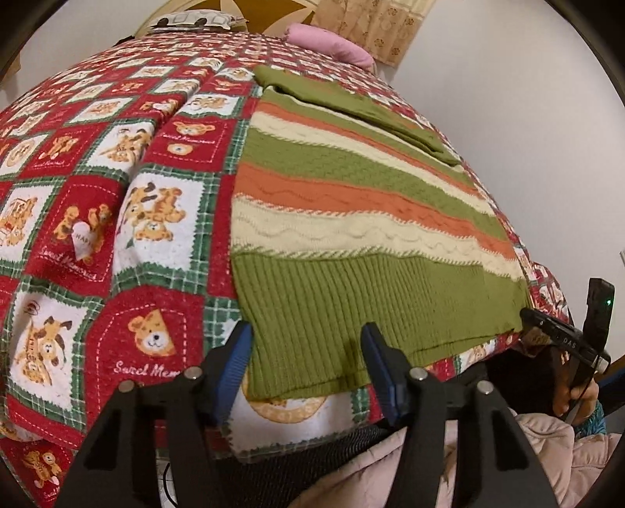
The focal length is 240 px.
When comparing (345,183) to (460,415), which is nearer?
(460,415)

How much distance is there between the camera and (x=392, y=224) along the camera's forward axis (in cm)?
18.8

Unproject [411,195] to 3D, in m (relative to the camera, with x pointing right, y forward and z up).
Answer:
(0.111, 0.226, 0.076)

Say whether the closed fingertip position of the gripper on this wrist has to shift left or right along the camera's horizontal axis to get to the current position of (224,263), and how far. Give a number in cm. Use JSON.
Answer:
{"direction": "left", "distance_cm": 4.6}

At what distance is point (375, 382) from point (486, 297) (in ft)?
0.643

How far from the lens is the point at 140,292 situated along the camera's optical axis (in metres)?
0.107

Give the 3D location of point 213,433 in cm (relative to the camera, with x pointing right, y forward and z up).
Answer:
(-4.5, 9.0, -8.1)

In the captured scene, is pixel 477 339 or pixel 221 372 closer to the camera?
pixel 221 372

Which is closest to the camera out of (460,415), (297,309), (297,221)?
(460,415)

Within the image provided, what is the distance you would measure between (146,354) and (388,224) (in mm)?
189

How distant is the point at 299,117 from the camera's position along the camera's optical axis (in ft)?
0.771

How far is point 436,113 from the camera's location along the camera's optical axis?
1.507 meters

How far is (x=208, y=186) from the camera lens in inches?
5.99

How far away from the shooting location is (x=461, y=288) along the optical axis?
0.188 m

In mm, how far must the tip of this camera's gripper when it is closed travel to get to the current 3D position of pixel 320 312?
13

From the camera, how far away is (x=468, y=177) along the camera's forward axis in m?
0.372

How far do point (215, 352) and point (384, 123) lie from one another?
15.73 inches

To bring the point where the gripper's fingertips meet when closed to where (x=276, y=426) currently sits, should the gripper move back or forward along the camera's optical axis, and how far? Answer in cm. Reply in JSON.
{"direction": "back", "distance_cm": 2.8}

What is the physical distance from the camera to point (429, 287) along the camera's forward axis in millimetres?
171

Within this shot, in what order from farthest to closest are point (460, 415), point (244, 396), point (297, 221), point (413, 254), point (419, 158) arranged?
point (419, 158) → point (413, 254) → point (297, 221) → point (244, 396) → point (460, 415)

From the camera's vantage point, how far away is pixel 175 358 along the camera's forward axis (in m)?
0.099

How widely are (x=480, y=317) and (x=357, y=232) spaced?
0.490ft

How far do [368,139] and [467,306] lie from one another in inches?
9.07

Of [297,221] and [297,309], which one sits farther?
[297,221]

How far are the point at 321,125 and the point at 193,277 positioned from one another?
0.722 feet

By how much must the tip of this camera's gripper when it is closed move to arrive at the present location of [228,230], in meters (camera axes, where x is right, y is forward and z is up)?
(-0.047, 0.012, 0.058)

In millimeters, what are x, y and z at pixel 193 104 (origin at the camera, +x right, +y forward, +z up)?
(-133, 213, 194)
